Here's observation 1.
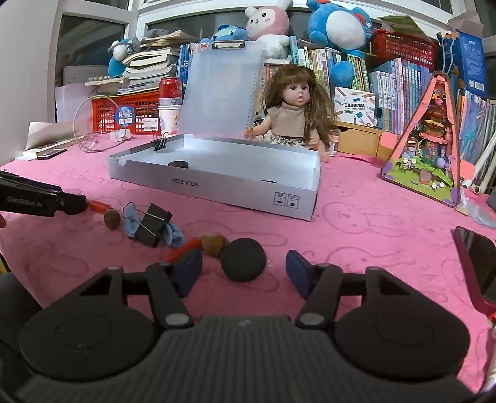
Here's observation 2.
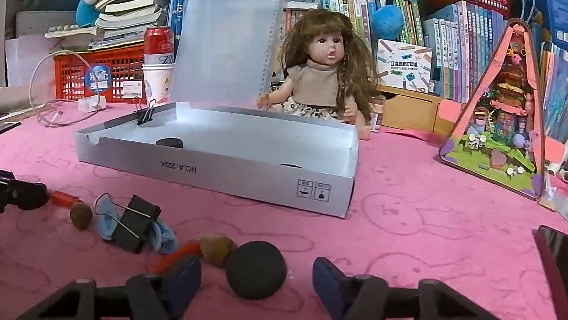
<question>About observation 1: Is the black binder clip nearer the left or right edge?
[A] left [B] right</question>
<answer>A</answer>
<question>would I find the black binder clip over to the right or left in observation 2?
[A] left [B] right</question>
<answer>A</answer>
